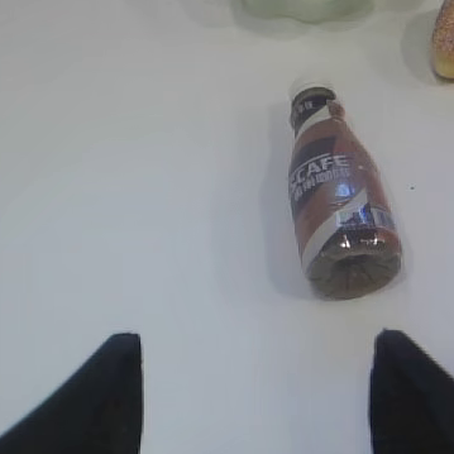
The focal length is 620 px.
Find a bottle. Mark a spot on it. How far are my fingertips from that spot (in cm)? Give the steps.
Where the fingertips would meet: pixel (255, 376), depth ≈ 12.0 cm
Bottle: pixel (349, 244), depth ≈ 33.6 cm
Forward = object depth - fingertip depth = 33.6 - 12.0 = 21.6 cm
Right of the fingertips ≈ 5.5 cm
Down from the fingertips ≈ -1.4 cm
Distance = √(forward² + right² + down²) = √(21.6² + 5.5² + (-1.4)²) = 22.3 cm
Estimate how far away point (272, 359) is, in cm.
35.6
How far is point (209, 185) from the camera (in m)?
0.437
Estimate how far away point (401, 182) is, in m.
0.431
